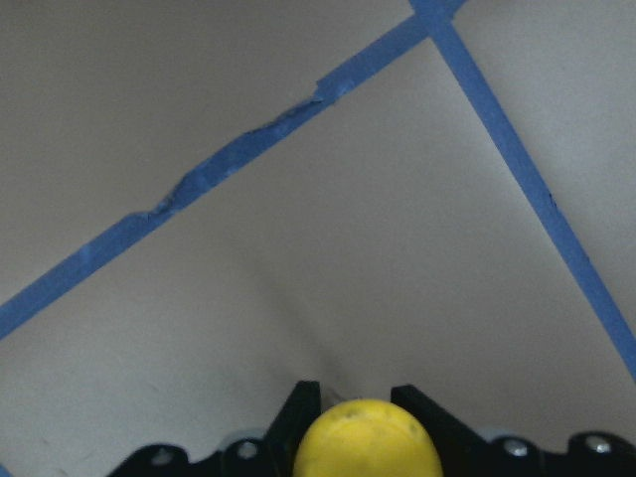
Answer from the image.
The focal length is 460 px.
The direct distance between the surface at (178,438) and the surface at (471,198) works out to 15.3 centimetres.
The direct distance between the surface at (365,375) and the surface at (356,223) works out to 6.4 centimetres.
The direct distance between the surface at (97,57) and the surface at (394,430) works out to 15.8 centimetres.
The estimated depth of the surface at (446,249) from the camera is 19.0 centimetres.
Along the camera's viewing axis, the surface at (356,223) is 18.4 centimetres out.
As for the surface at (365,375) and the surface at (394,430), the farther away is the surface at (365,375).
